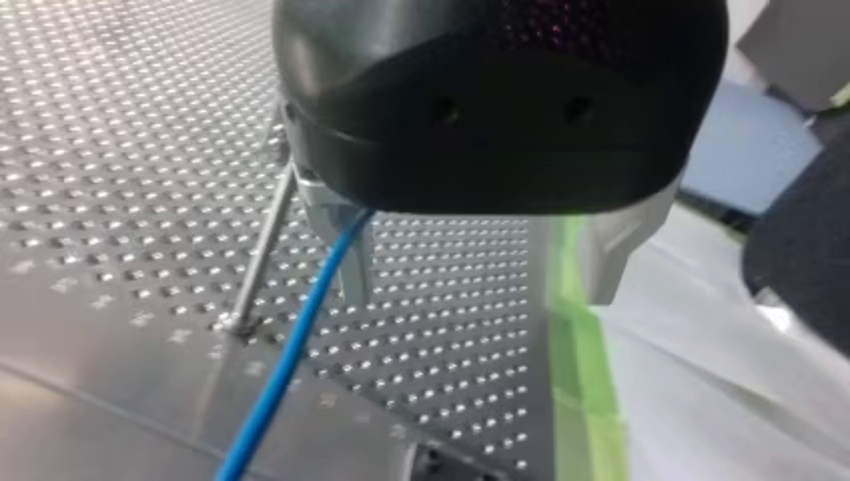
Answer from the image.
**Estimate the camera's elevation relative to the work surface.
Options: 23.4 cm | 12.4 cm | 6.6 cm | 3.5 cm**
23.4 cm

